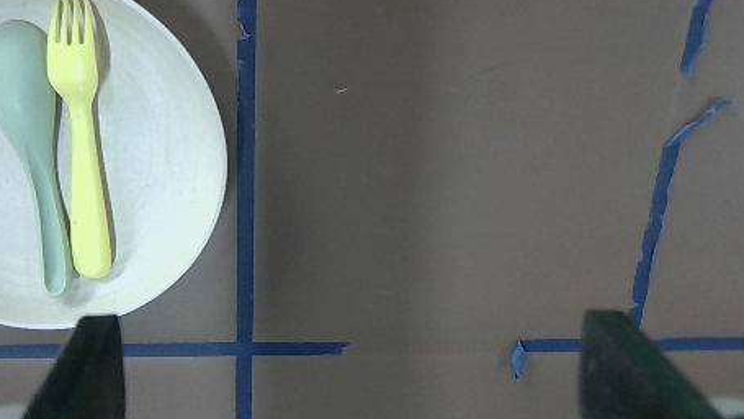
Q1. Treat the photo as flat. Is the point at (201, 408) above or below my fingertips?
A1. The point at (201, 408) appears below the fingertips in the photo.

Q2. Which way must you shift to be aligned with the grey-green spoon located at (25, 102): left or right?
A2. Confirmed: left.

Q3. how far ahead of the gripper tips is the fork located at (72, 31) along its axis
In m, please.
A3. Approx. 0.233m.

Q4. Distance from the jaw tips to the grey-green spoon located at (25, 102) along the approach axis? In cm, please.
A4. 23.6cm or so.

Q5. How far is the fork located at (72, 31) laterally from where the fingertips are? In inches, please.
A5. Should be 5.0in to the left.

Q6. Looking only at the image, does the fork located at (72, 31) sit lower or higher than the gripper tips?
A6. The fork located at (72, 31) is higher in the image.

